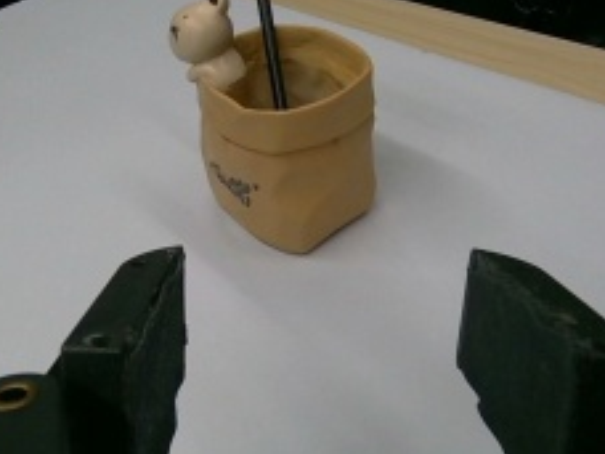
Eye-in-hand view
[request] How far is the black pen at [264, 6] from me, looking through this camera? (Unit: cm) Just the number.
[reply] 26.2
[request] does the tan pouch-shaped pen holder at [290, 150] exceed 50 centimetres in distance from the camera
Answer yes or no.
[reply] no
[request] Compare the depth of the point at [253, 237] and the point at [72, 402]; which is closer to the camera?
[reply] point at [72, 402]
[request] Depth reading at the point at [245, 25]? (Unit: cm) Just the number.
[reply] 45.0
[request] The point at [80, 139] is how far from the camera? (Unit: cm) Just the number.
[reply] 36.2
